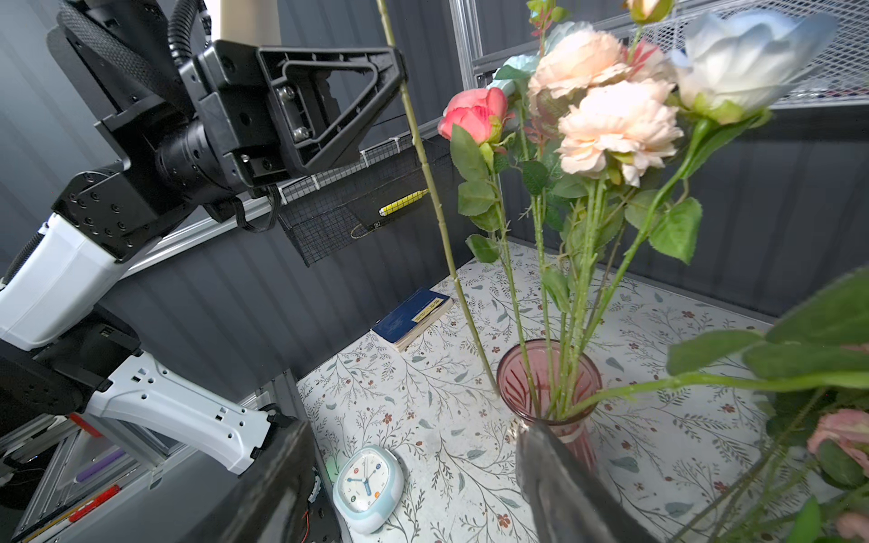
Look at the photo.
Actual length of the blue book at (423, 308), please.
18.1 centimeters
What's the camera depth reading for the blue book at (423, 308)?
78.6 centimeters
What distance is there between the blue book at (423, 308) and the vase at (571, 431)?
50.6 centimeters
Now determine: the peach bloom at (623, 119) or the vase at (571, 431), which is farther from the camera?
the vase
